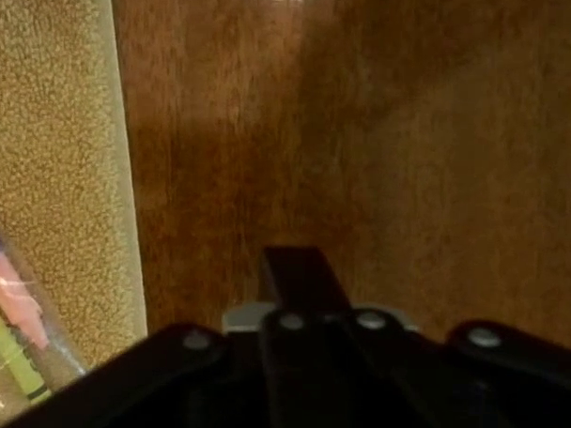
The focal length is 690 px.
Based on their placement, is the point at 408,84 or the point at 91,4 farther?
the point at 408,84

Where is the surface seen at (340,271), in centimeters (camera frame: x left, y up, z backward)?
(-1.9, -2.1, -26.1)

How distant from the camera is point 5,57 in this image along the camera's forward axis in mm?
223

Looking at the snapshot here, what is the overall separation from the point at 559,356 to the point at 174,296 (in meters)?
0.15

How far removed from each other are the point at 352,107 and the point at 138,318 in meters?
0.11

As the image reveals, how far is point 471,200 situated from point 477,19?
0.07 meters

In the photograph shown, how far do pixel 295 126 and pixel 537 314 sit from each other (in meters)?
0.12

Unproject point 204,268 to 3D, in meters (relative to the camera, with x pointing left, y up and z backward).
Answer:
(0.030, -0.020, -0.251)

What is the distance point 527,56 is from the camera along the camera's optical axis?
0.878 feet

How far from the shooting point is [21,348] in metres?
0.23

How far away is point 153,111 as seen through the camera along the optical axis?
0.24 metres

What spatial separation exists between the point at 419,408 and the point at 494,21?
0.20 meters

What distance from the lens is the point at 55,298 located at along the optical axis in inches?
9.25

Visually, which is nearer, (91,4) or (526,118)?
(91,4)

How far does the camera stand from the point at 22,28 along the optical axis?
224mm

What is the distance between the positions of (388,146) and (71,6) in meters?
0.12

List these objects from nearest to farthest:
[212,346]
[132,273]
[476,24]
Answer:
[212,346], [132,273], [476,24]

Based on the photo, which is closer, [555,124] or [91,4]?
[91,4]

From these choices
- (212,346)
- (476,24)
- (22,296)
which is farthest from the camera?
(476,24)

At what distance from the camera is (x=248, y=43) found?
247mm

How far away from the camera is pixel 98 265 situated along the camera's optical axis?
238mm

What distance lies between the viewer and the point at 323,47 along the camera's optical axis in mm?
253

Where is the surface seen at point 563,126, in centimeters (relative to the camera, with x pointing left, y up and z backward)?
(-10.0, 3.2, -27.3)
